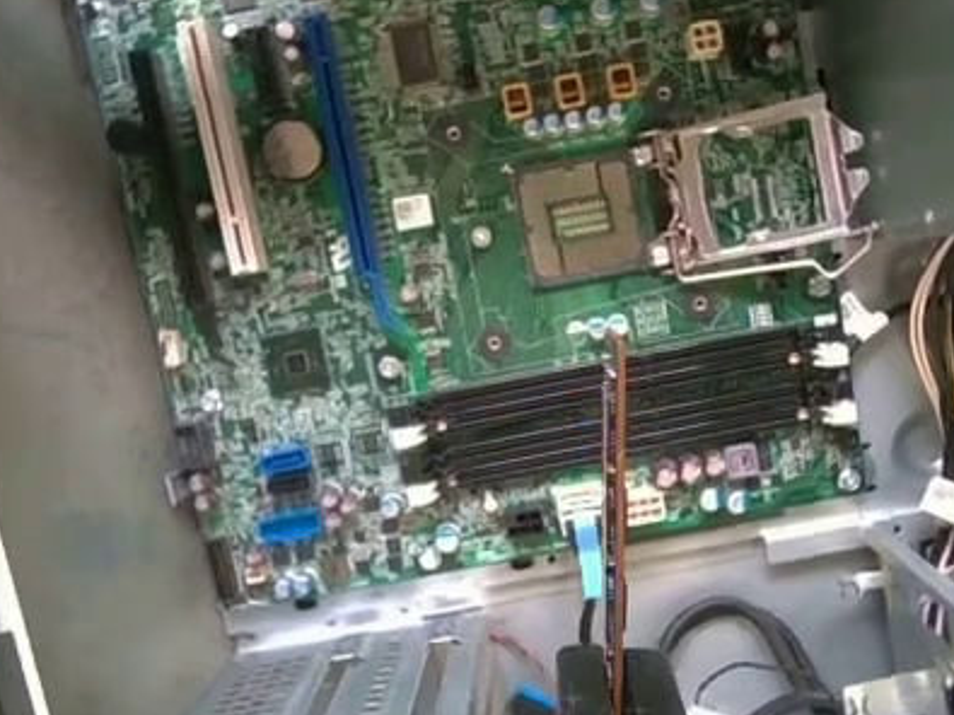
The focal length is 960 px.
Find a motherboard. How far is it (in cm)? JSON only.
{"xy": [433, 153], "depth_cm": 33.6}
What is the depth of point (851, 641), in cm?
37.2
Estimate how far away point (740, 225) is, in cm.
33.9
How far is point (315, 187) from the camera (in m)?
0.337
